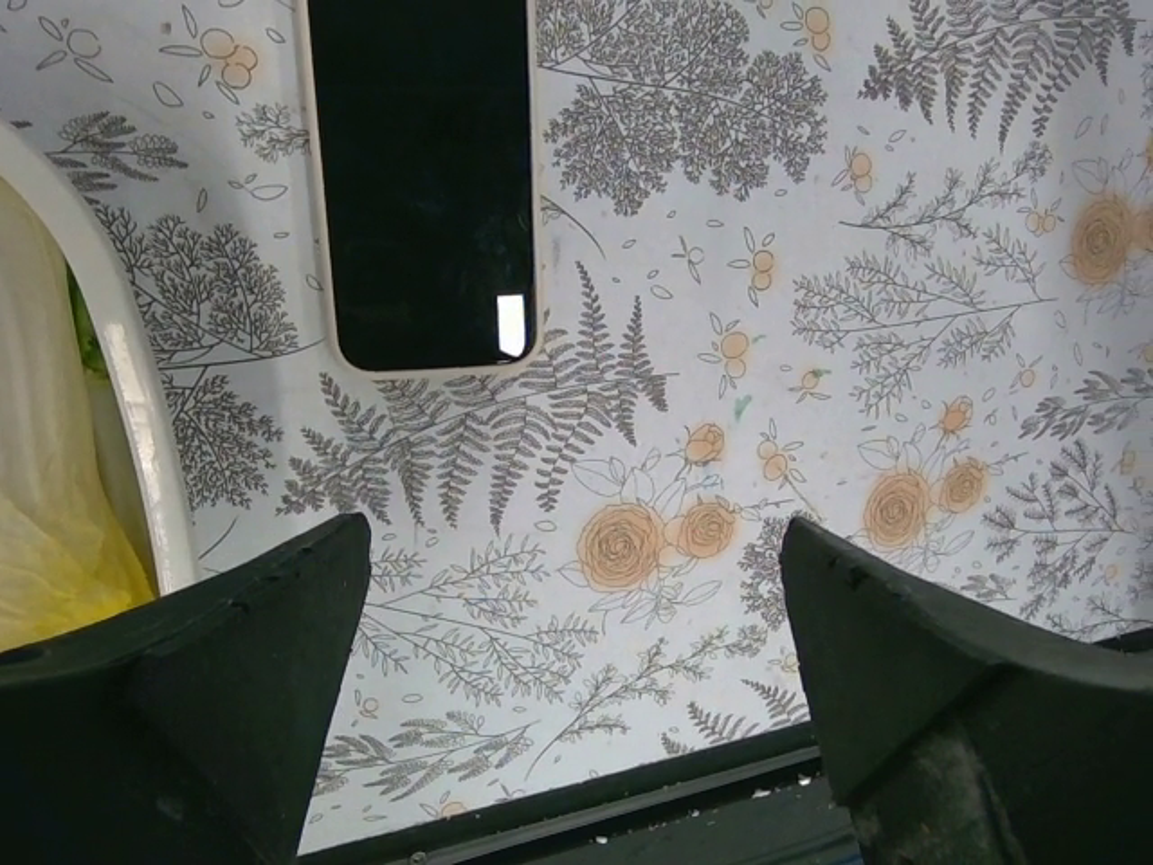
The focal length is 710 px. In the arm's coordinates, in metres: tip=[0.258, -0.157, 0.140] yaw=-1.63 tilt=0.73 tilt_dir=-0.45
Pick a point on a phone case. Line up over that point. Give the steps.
Phone case: at (514, 368)
Going straight down, the gripper lands at: (462, 424)
Error right in the picture ≈ 0.018 m
Error up in the picture ≈ 0.022 m
Picture right, in the arm's axes = (cos(yaw), sin(yaw)) = (cos(-1.63), sin(-1.63)) = (-0.059, -0.998)
Picture up, in the arm's axes = (-sin(yaw), cos(yaw)) = (0.998, -0.059)
Move = error right · picture right + error up · picture up = 0.018 · (-0.059, -0.998) + 0.022 · (0.998, -0.059) = (0.021, -0.019) m
Target = tip + move = (0.258, -0.157) + (0.021, -0.019) = (0.279, -0.176) m
Distance to move = √(0.021² + (-0.019)²) = 0.028 m
Lined up before moving (within 0.02 m)? 0.028 ≥ 0.02, so no
